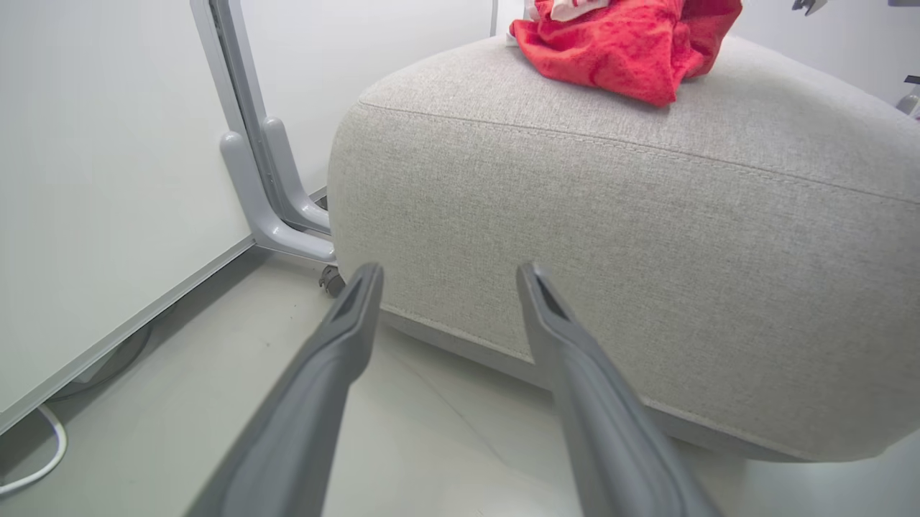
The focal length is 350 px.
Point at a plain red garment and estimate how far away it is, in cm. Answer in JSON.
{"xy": [643, 44], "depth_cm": 23.1}
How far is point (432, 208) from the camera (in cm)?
29.9
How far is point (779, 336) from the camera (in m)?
0.228
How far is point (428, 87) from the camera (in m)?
0.310
